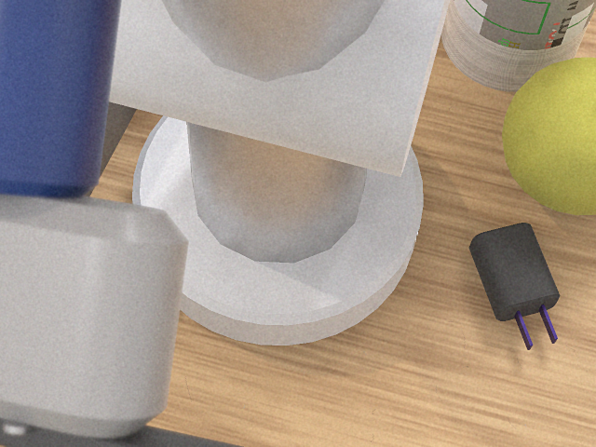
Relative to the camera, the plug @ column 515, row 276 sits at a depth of 58.8cm.
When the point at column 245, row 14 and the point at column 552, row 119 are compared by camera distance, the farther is the point at column 552, row 119.
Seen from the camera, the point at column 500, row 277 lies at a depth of 58.8cm.
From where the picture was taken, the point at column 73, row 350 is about 21.9cm away.
